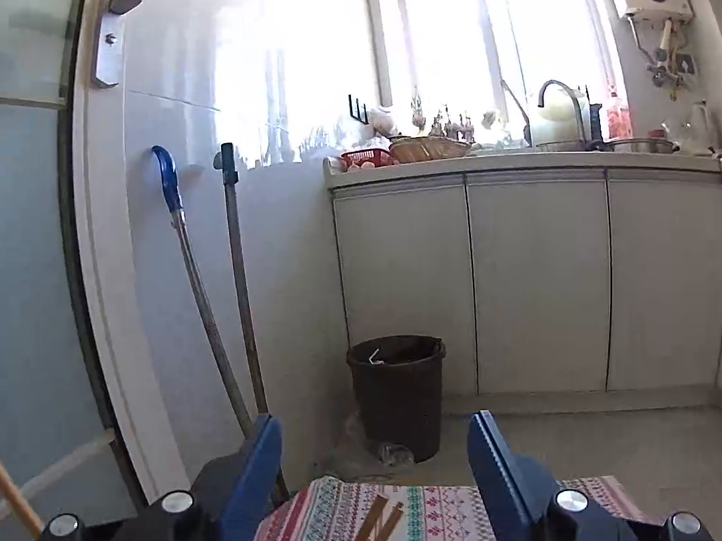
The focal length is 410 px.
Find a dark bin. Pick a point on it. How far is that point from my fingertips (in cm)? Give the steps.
Where the fingertips would meet: at (378, 431), depth ≈ 12.9 cm
Dark bin: at (399, 395), depth ≈ 99.0 cm
Forward = object depth − fingertip depth = 99.0 − 12.9 = 86.1 cm
Right of the fingertips ≈ 5.9 cm
Down from the fingertips ≈ 15.1 cm
Distance = √(forward² + right² + down²) = √(86.1² + 5.9² + 15.1²) = 87.6 cm
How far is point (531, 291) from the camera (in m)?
1.10
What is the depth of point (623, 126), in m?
1.33
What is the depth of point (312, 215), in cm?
110.7
